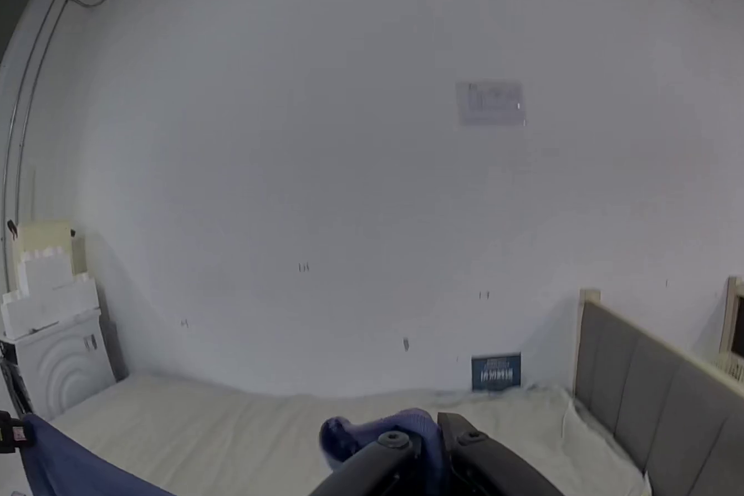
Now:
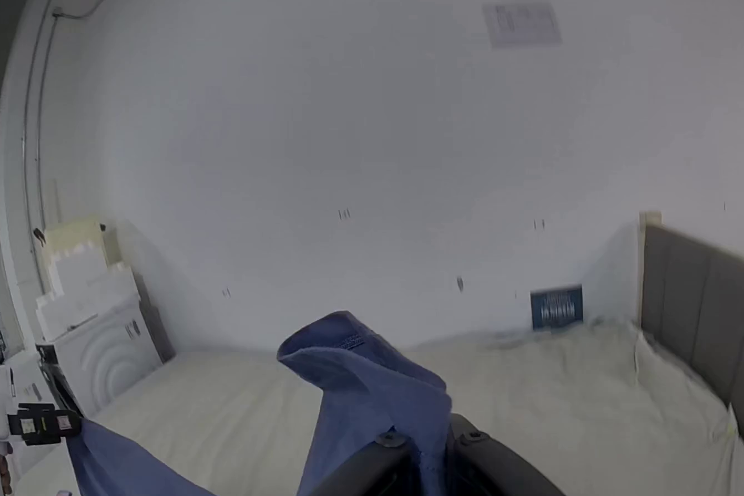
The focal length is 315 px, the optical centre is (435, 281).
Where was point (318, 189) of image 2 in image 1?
[282, 239]
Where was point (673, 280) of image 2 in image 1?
[603, 356]
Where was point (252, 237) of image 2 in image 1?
[215, 274]
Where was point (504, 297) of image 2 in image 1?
[445, 360]
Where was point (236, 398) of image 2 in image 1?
[187, 428]
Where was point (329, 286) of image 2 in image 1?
[283, 332]
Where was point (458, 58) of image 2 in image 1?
[426, 131]
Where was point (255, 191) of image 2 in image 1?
[223, 230]
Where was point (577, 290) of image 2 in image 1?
[516, 357]
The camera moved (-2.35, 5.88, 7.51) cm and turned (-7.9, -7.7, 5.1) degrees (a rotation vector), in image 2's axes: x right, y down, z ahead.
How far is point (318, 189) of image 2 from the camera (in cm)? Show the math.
In image 1: (282, 239)
Lens distortion: too large to triangulate
Estimated depth ≈ 98.5 cm
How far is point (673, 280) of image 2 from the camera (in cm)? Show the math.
In image 1: (603, 356)
Lens distortion: too large to triangulate
Estimated depth ≈ 64.2 cm
